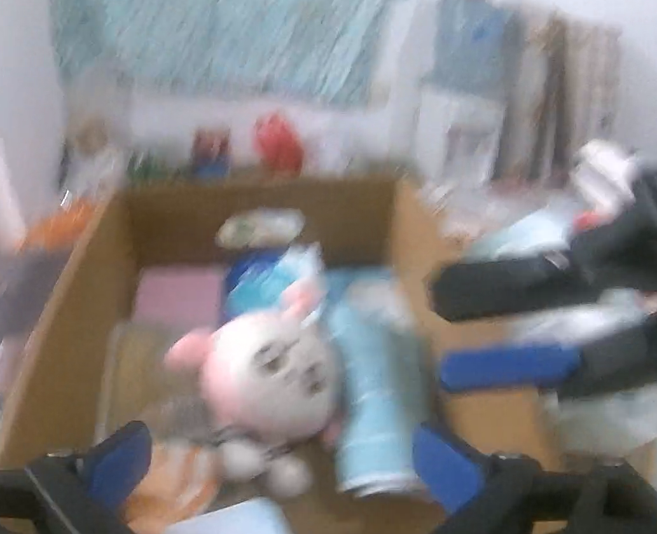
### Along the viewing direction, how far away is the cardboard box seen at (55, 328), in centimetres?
Roughly 27.1 cm.

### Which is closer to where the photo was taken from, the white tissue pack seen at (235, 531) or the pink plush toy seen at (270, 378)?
the white tissue pack

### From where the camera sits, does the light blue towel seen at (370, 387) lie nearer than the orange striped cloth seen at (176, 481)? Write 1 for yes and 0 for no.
0

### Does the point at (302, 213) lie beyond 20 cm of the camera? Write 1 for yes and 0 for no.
1

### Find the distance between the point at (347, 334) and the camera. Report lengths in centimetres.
Around 34.7 cm.

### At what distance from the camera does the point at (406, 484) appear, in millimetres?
Approximately 269 mm.

